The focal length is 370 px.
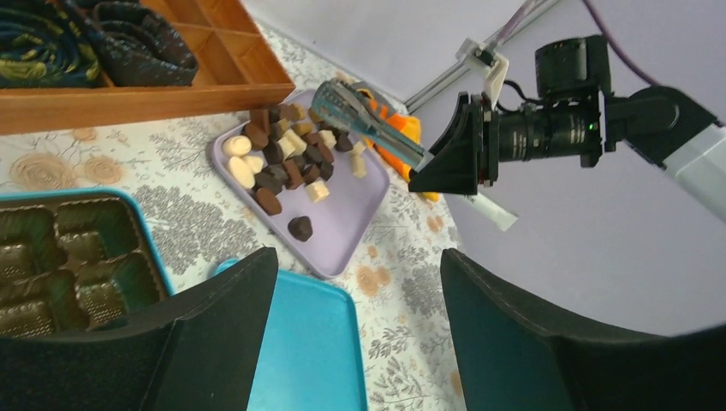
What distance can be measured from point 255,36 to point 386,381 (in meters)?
0.490

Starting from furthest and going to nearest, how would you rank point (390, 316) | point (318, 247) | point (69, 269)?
point (390, 316) > point (318, 247) > point (69, 269)

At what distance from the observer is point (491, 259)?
0.853 metres

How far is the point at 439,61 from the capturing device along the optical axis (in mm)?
911

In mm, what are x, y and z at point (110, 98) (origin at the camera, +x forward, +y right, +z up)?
(307, -214, 93)

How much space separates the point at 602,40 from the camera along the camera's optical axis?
0.370 metres

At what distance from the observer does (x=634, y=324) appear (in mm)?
674

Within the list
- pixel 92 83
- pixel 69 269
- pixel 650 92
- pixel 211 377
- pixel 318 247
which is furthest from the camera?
pixel 318 247

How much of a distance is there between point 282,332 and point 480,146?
0.281m

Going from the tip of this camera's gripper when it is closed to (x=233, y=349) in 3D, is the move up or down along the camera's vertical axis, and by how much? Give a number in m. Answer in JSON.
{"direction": "down", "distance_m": 0.020}

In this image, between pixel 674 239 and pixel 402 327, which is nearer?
pixel 402 327

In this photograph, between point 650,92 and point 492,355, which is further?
point 650,92

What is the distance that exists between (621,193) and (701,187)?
1.371ft

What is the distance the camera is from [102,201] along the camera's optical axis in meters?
0.254

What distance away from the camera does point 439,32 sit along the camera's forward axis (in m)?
0.828

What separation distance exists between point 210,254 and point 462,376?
29.9 cm

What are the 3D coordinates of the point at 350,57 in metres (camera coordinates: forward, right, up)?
(0.814, -0.032, 0.336)

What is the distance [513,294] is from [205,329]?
0.250 feet

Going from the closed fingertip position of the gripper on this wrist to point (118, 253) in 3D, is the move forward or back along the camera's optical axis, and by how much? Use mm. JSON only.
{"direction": "forward", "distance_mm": 120}

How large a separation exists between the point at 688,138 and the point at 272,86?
0.452 metres

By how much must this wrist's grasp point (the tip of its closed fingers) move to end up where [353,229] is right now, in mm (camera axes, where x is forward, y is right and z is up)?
(394, -15, -10)

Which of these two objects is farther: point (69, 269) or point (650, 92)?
point (650, 92)

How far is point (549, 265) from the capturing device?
77.6 cm

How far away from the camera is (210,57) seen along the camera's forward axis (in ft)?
1.510

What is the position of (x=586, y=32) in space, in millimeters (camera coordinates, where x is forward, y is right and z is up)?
(774, 470, 375)

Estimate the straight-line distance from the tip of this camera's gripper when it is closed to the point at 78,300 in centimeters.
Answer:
19.8

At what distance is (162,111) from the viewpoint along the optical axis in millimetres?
375
